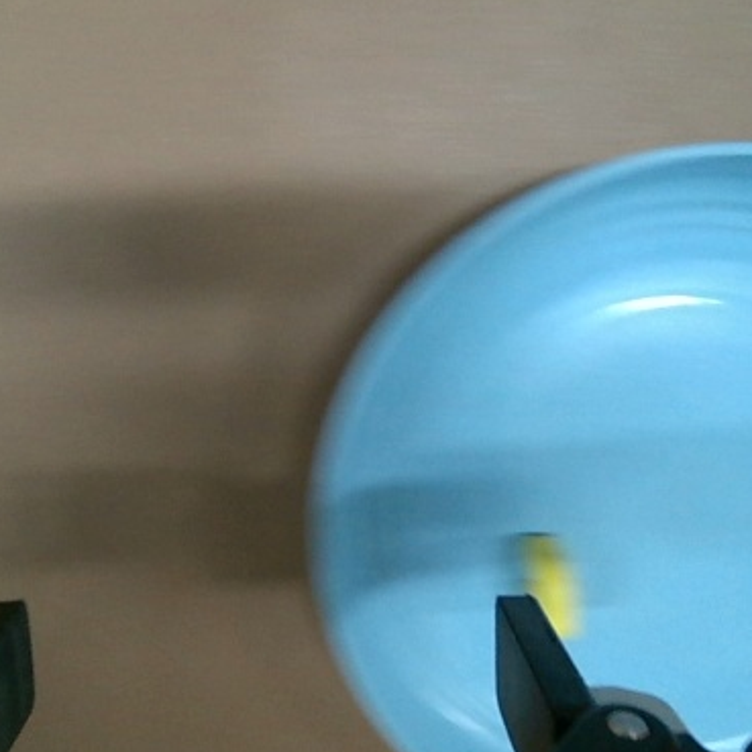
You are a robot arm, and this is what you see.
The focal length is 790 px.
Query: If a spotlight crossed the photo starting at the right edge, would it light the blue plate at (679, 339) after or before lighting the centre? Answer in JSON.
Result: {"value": "before"}
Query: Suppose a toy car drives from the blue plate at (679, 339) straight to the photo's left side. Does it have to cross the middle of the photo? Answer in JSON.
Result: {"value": "yes"}
